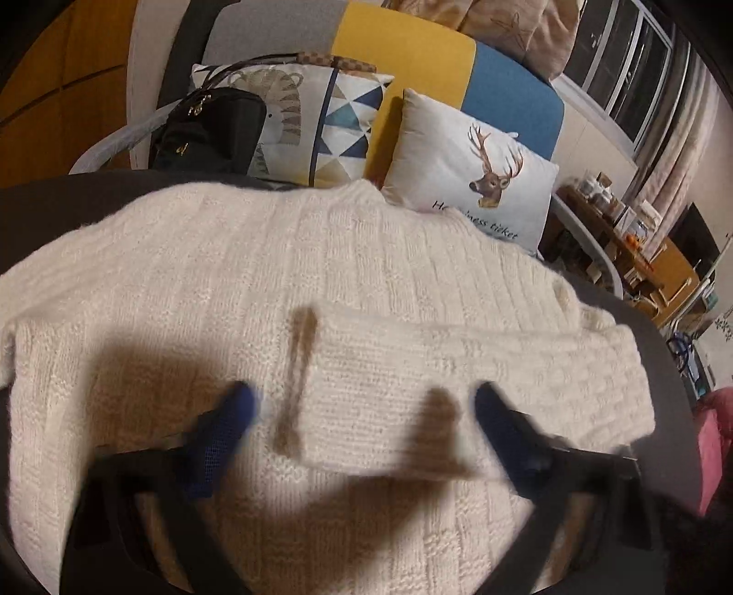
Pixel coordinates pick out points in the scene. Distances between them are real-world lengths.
The vector from the point at 210,185 to the point at 391,236 has a length of 0.16 metres.
The image puts the point at 243,379 at a depth of 0.12 metres.
From the viewpoint of this photo, the point at 210,185 is 0.20 metres away.
The point at 204,302 appears at a camera distance of 0.14 metres.
